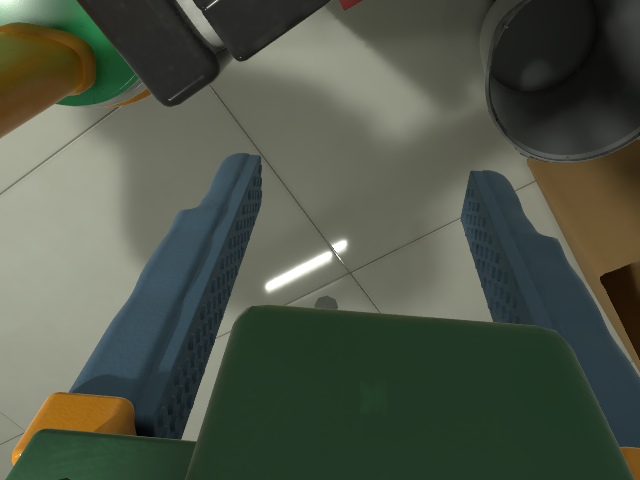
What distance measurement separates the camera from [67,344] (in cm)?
150.8

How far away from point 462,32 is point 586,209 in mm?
394

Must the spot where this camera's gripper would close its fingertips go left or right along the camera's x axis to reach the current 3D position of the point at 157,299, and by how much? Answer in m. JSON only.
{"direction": "left", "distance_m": 0.043}

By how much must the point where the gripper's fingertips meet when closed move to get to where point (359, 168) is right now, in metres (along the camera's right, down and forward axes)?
(0.072, -0.137, 1.002)

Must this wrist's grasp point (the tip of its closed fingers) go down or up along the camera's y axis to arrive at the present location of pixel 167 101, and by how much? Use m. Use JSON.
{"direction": "up", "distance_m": 0.075}

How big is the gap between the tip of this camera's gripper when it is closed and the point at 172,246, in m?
0.070

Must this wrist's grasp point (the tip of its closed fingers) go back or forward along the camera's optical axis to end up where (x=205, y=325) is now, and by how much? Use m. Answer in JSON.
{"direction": "back", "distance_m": 0.062}

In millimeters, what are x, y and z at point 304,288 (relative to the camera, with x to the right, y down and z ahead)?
(-38, 120, 1348)

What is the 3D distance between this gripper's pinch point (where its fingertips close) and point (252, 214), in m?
0.036

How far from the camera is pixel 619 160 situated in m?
0.948

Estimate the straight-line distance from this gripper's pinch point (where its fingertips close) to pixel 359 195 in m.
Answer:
1.042

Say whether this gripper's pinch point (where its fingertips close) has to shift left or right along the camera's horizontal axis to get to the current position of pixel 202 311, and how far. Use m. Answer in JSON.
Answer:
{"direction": "left", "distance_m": 0.035}

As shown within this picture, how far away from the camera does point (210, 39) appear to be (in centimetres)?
34.9

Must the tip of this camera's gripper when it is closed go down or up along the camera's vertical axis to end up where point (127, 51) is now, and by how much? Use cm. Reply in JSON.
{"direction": "up", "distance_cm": 10.2}

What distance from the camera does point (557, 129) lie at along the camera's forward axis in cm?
92.7

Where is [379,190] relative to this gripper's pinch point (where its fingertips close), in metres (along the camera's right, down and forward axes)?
(0.117, -0.092, 1.026)

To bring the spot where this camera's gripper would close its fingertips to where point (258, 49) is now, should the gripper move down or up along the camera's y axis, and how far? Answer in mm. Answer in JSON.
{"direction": "up", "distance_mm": 100}

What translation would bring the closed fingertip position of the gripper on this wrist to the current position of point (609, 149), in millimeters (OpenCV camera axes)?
(437, -124, 680)

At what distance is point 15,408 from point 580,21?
1.802m

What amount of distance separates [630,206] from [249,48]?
73.6cm
